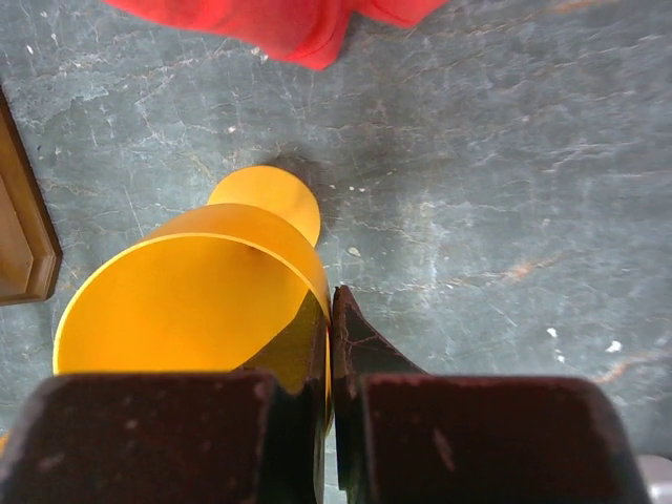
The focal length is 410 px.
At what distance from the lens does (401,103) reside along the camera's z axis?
269 millimetres

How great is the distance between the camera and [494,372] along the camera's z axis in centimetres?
32.1

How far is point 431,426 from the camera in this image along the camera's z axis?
0.032 metres

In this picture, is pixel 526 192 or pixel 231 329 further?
pixel 526 192

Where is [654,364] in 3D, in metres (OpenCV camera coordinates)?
(0.240, 0.084, 0.305)

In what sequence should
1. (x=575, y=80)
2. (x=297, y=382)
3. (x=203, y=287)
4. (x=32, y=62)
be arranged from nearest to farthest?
(x=297, y=382), (x=203, y=287), (x=575, y=80), (x=32, y=62)

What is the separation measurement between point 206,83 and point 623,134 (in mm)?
277

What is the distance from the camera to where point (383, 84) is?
0.877 feet

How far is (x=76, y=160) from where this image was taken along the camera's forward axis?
0.306 m

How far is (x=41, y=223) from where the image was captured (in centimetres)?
31.5

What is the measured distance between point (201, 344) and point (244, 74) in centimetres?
19.3

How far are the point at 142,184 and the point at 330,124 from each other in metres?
0.148

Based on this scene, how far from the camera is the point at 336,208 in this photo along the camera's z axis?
0.970ft

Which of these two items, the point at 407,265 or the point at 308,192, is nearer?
the point at 308,192

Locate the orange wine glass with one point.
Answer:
(189, 284)

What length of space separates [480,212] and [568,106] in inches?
3.35

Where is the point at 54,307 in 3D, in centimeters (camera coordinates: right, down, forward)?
(-24.1, 4.6, 34.7)

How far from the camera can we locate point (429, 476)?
0.098 ft
